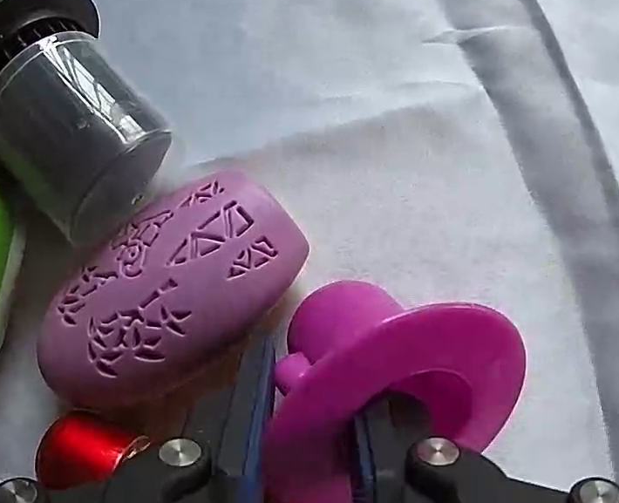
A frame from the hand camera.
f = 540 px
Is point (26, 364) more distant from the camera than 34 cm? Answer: no
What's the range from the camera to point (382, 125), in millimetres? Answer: 154 mm
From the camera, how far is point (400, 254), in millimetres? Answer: 142 mm
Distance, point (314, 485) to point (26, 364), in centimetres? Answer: 9.0 cm
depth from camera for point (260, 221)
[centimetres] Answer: 12.4 cm
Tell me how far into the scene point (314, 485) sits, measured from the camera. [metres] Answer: 0.101 m
